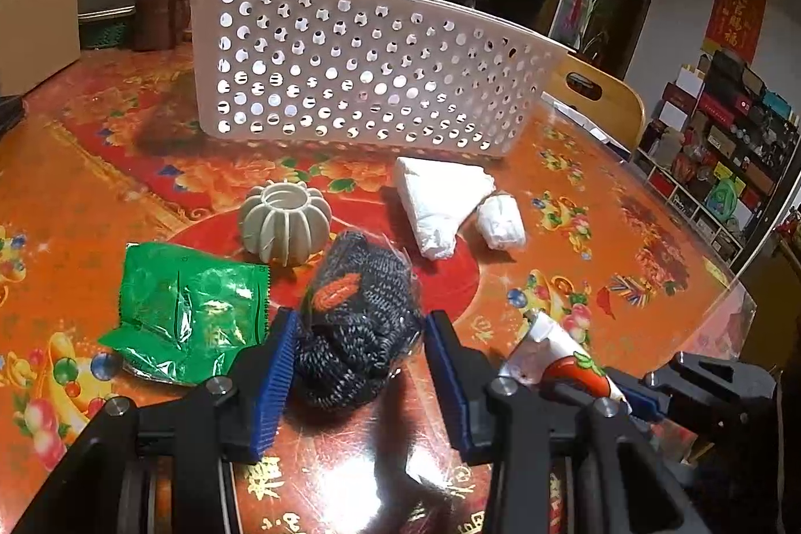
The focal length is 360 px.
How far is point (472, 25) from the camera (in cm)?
19.9
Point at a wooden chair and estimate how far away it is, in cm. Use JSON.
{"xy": [601, 93], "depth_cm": 66.0}
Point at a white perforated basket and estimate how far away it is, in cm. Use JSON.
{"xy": [371, 70], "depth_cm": 21.3}
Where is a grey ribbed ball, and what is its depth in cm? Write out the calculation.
Location: (284, 222)
Opposite edges: (238, 224), (331, 224)
Apparent span = 331 - 238 = 93 px
Actual span ~ 4.2 cm
Distance = focal length * actual span / apparent span = 360 * 4.2 / 93 = 16.3 cm
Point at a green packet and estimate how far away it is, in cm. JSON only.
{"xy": [192, 312], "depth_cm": 12.4}
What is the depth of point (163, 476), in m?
0.09
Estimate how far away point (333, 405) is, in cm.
9.9
